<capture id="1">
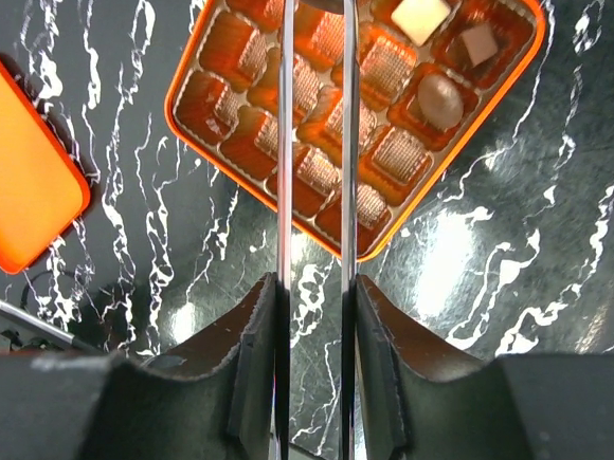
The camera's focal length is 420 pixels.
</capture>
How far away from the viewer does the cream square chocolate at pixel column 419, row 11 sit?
Roughly 9.8 inches.
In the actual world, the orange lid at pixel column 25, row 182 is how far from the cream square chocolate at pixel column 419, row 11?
Roughly 16.8 inches.
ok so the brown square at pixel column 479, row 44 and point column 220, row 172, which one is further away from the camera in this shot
Point column 220, row 172.
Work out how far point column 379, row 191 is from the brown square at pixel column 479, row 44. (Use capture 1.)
Roughly 4.3 inches.
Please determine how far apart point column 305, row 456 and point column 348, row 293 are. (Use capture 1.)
Roughly 14.3 inches.
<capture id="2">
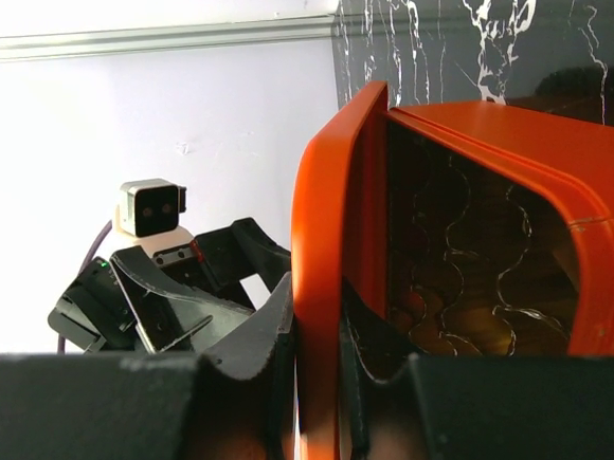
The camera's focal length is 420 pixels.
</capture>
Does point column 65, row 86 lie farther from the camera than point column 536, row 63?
Yes.
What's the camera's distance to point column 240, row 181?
Roughly 30.0 inches.
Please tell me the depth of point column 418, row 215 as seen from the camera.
Roughly 8.6 inches.
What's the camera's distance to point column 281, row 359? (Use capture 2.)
Roughly 3.1 inches.
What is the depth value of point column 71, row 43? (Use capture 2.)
Roughly 27.6 inches.
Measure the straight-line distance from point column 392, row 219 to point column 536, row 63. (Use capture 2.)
Roughly 4.3 inches.
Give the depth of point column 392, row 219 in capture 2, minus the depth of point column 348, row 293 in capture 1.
4.6 inches.
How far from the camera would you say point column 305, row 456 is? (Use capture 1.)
Roughly 16.7 inches.
